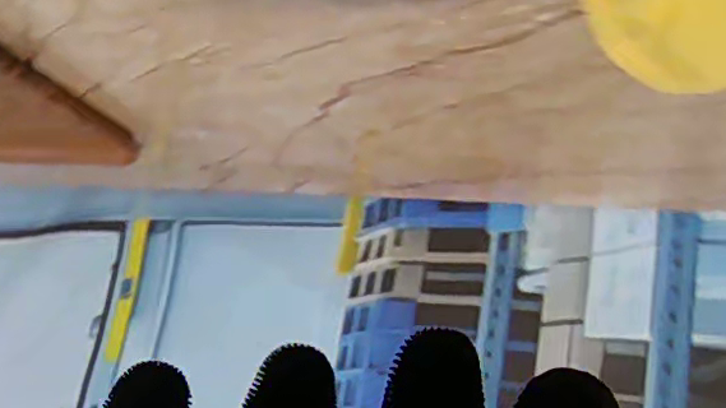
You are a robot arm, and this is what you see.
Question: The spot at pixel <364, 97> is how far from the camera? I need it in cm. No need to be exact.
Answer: Approx. 40 centimeters

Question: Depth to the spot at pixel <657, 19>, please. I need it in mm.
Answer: Approx. 299 millimeters

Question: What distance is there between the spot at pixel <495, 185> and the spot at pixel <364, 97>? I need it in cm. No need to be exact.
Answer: Approx. 14 centimeters

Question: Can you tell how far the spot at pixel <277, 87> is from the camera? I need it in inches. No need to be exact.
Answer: Approx. 16 inches

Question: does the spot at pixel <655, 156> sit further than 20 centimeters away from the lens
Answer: Yes

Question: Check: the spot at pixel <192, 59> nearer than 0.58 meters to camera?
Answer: Yes

